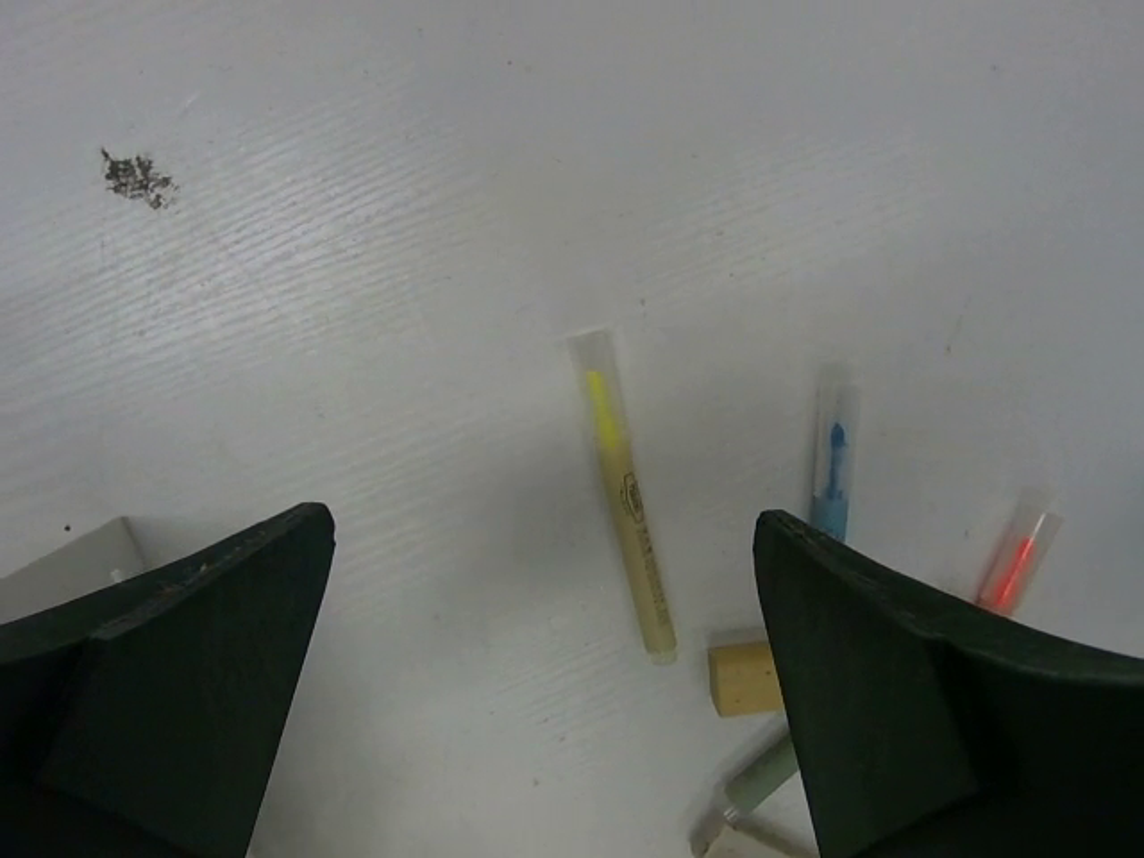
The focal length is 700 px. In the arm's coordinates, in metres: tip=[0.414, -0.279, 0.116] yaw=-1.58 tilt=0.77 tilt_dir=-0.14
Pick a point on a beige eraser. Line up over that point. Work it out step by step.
Beige eraser: at (744, 680)
Where the gripper would land: (517, 458)
Gap right in the picture ~ 0.080 m
Gap up in the picture ~ -0.078 m
Picture right, in the arm's axes = (cos(yaw), sin(yaw)) = (cos(-1.58), sin(-1.58)) = (-0.009, -1.000)
Picture up, in the arm's axes = (-sin(yaw), cos(yaw)) = (1.000, -0.009)
Move = gap right * picture right + gap up * picture up = 0.080 * (-0.009, -1.000) + (-0.078) * (1.000, -0.009) = (-0.079, -0.079) m
New position = tip + move = (0.414, -0.279) + (-0.079, -0.079) = (0.335, -0.358) m
Length of the move = sqrt((-0.079)**2 + (-0.079)**2) = 0.112 m
Lined up to begin with (within 0.02 m)? 0.112 >= 0.02, so no
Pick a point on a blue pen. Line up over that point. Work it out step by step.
Blue pen: at (835, 392)
Where the gripper would land: (517, 458)
Gap right in the picture ~ 0.109 m
Gap up in the picture ~ 0.023 m
Picture right, in the arm's axes = (cos(yaw), sin(yaw)) = (cos(-1.58), sin(-1.58)) = (-0.009, -1.000)
Picture up, in the arm's axes = (-sin(yaw), cos(yaw)) = (1.000, -0.009)
Move = gap right * picture right + gap up * picture up = 0.109 * (-0.009, -1.000) + 0.023 * (1.000, -0.009) = (0.022, -0.109) m
New position = tip + move = (0.414, -0.279) + (0.022, -0.109) = (0.436, -0.388) m
Length of the move = sqrt(0.022**2 + (-0.109)**2) = 0.111 m
Lined up to begin with (within 0.02 m)? 0.111 >= 0.02, so no
